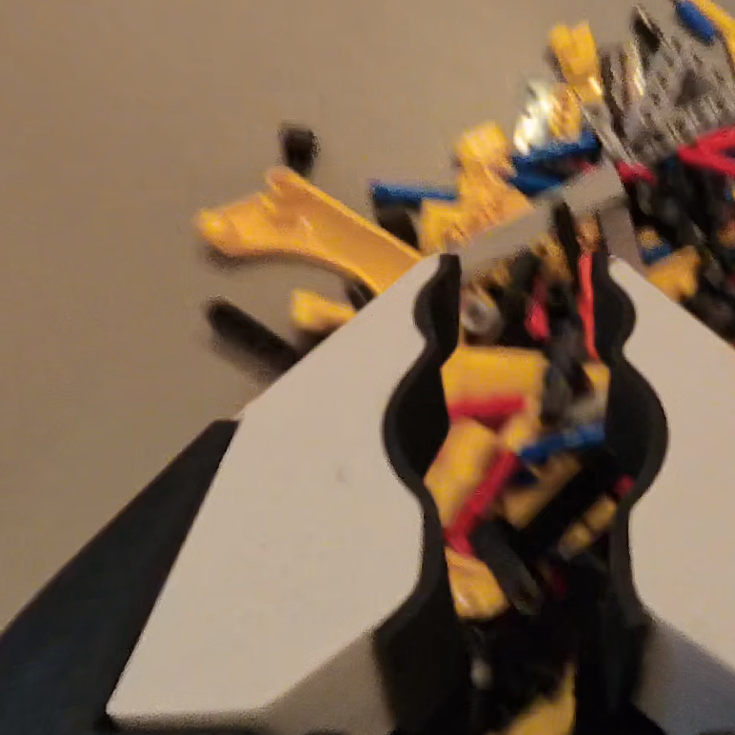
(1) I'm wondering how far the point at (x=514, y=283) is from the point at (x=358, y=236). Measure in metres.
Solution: About 0.043 m.
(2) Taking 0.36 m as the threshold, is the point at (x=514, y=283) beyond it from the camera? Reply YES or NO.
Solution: NO.
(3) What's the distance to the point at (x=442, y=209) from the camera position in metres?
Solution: About 0.207 m.
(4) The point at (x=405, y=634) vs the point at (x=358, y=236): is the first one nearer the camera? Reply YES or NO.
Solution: YES.
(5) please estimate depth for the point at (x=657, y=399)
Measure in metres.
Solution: About 0.092 m.
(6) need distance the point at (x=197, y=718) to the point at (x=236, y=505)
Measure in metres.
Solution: About 0.024 m.
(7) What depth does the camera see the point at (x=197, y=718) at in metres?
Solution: About 0.068 m.
